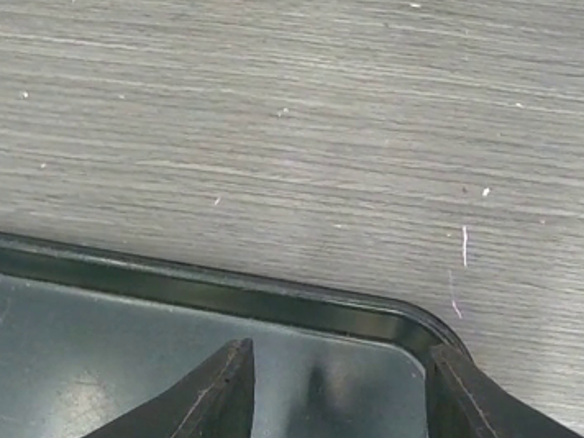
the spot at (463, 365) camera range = 122 millimetres
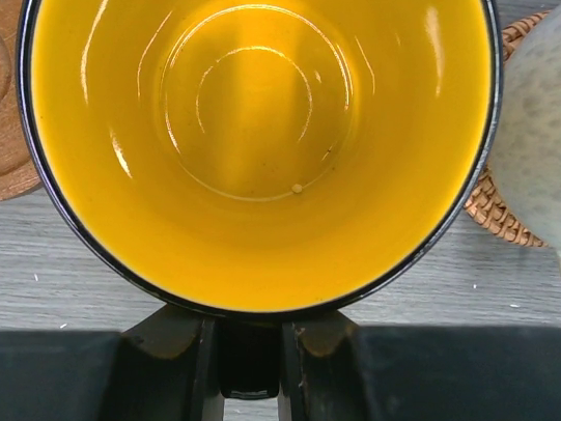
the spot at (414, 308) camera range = 187 millimetres
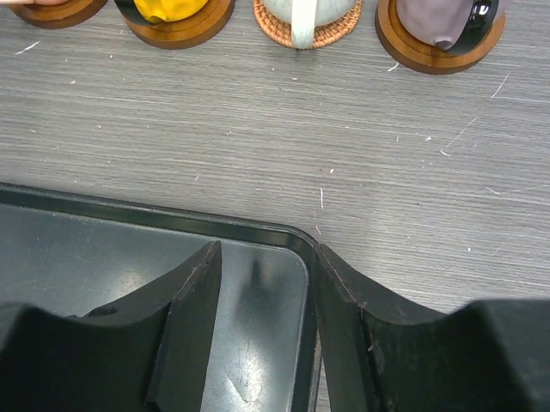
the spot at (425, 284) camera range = 259 millimetres
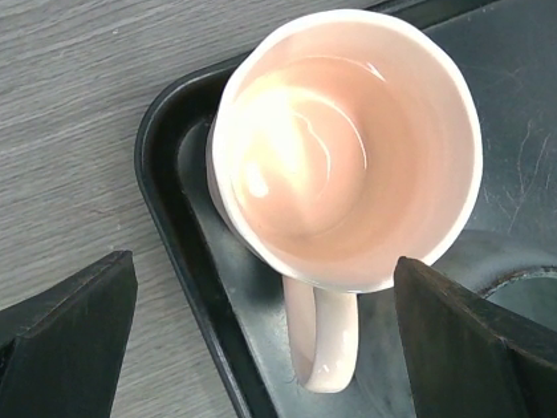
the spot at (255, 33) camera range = 243 millimetres
